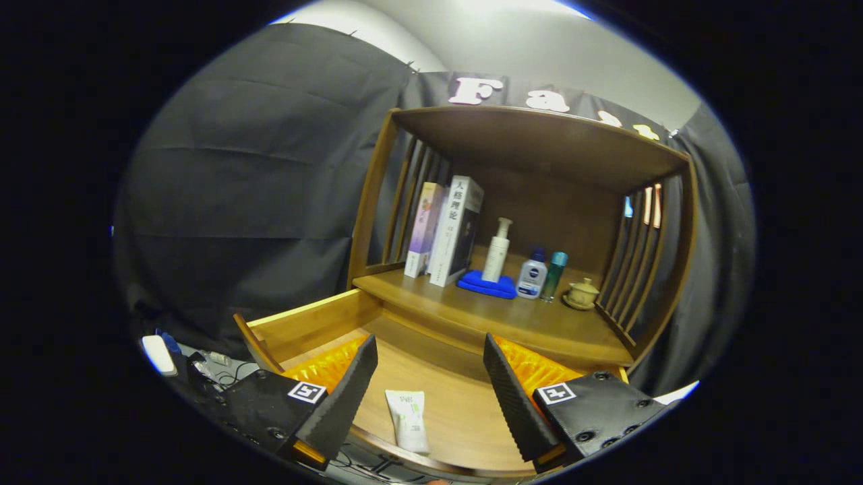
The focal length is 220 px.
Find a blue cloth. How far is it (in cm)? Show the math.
Pixel: (501, 288)
Opposite edges: (461, 278), (514, 289)
Span in pixels = √((514 - 461)² + (289 - 278)²) = 54 px
Actual span ≈ 12.2 cm
Distance = focal length × actual span / span in pixels = 220 × 12.2 / 54 = 49.7 cm
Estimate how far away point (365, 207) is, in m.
0.38
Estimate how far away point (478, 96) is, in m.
0.85
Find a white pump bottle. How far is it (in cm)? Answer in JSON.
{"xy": [499, 246], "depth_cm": 51.8}
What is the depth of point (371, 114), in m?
0.86
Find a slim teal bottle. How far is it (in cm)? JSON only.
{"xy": [558, 258], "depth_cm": 45.9}
